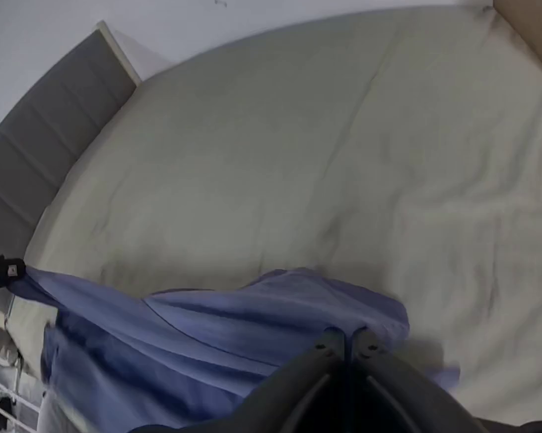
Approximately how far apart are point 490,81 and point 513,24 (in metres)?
0.36

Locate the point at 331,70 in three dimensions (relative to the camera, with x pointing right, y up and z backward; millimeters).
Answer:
(111, 302, -524)

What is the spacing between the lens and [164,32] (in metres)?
1.00

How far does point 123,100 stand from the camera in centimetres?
113.3

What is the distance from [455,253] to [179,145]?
21.62 inches

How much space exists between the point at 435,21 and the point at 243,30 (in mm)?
682

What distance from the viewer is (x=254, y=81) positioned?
2.053 feet

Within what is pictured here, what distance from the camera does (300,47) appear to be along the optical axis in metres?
0.66

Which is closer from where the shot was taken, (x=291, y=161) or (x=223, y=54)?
(x=291, y=161)

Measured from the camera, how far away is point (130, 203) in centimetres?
54.2

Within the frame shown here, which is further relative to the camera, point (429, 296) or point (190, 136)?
point (190, 136)

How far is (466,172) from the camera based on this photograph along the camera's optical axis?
27.4 cm

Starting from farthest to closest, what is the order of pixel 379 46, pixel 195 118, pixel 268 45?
pixel 268 45 > pixel 195 118 > pixel 379 46

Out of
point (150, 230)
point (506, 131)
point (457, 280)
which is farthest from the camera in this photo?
point (150, 230)

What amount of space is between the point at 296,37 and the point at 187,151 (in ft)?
1.60

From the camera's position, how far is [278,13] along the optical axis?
2.740 feet

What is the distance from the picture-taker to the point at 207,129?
1.872 feet

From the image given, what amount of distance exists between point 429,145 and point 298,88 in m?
0.30

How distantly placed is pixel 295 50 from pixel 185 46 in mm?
638

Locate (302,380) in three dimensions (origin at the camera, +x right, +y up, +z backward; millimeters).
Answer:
(7, -46, -70)

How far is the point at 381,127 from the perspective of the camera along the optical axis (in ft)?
1.22

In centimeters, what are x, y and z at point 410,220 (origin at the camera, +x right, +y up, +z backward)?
(14.7, -0.5, -27.5)
